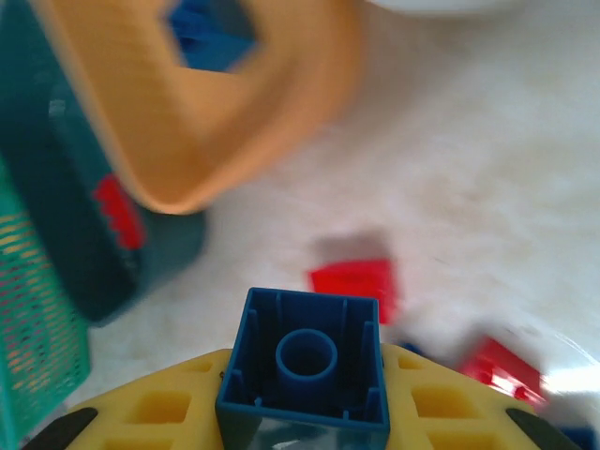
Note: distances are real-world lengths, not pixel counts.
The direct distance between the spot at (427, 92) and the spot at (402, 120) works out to two centimetres.
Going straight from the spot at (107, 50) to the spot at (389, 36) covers nineteen centimetres.
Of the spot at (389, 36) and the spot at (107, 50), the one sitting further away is the spot at (107, 50).
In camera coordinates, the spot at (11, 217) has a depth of thirty-four centimetres.
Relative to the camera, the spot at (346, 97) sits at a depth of twenty centimetres.
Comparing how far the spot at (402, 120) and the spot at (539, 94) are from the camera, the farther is the spot at (402, 120).
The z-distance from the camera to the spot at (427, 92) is eighteen centimetres.
